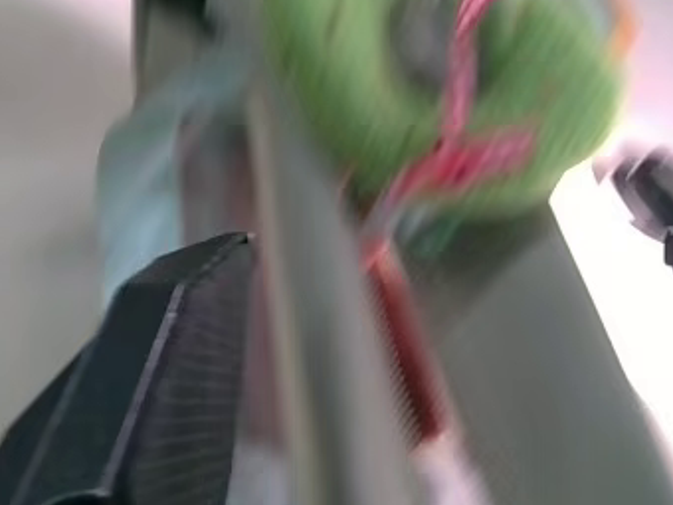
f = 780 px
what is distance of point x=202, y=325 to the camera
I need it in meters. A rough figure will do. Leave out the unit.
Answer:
0.08
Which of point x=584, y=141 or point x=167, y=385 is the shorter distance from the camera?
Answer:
point x=167, y=385
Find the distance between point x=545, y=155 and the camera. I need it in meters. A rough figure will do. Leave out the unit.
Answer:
0.13
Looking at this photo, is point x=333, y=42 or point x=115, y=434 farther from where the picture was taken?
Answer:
point x=333, y=42
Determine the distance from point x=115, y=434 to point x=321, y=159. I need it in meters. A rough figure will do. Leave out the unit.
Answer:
0.08
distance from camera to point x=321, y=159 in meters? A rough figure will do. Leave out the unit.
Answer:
0.14
